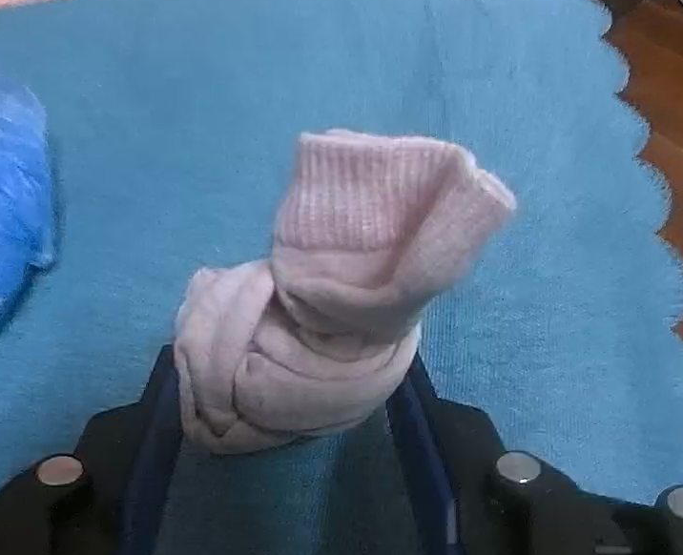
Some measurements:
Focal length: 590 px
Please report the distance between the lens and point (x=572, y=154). The camera is 18.5 cm from point (x=572, y=154).
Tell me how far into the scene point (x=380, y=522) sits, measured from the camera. 12.1 cm or so.
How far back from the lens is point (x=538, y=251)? Its depth is about 16.2 cm.
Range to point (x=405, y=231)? 9.0 cm.
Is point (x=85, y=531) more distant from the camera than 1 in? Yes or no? Yes.
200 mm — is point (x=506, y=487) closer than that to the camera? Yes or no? Yes.
